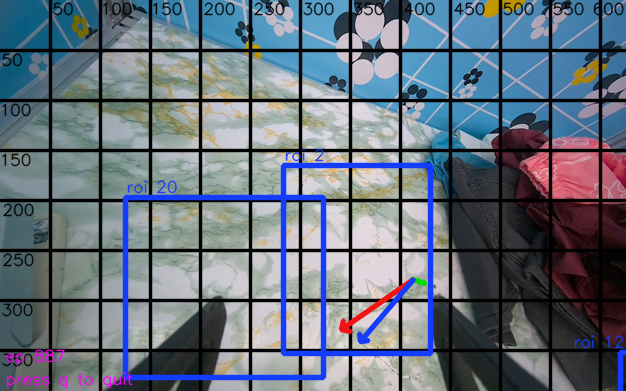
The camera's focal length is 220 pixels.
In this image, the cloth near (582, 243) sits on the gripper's right.
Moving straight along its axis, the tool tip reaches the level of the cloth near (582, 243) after 0.175 meters.
